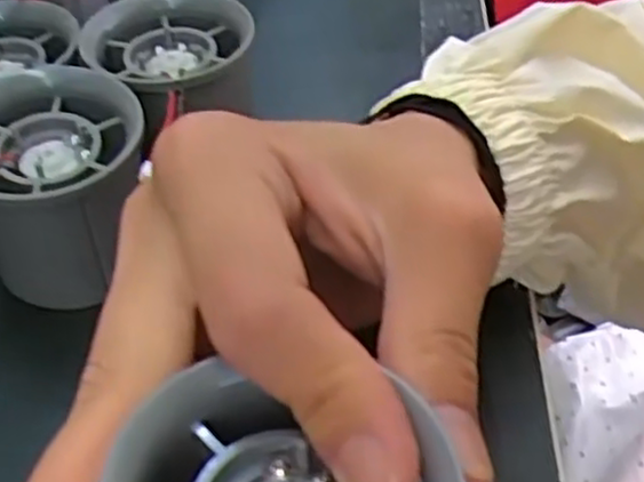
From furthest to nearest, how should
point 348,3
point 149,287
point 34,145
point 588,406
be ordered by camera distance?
point 588,406
point 348,3
point 34,145
point 149,287

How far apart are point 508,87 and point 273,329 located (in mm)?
121

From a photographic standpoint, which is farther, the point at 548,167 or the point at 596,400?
the point at 596,400

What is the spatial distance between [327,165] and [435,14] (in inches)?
9.07

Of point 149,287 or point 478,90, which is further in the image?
point 478,90

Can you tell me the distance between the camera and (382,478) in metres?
0.13

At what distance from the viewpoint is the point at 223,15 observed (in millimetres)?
290

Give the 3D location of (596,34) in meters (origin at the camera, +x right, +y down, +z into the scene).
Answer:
(0.078, -0.059, 0.241)

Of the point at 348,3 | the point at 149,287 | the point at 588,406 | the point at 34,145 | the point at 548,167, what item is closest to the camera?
the point at 149,287

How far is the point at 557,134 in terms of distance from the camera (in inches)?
8.72

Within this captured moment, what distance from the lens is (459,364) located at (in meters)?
0.15

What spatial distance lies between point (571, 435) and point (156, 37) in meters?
0.28

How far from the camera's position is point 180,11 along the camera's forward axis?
29.2cm

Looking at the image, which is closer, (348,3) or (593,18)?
(593,18)

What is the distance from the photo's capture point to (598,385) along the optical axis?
449 mm

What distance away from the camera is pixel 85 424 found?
14.1cm

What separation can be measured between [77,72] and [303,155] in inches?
4.62

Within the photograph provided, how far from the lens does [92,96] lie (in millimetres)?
255

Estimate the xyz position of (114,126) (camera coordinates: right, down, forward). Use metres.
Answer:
(-0.062, -0.034, 0.248)

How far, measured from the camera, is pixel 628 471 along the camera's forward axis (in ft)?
1.30

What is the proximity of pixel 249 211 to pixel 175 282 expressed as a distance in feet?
0.07

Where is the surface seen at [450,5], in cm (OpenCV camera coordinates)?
(5.7, -10.6, 37.8)
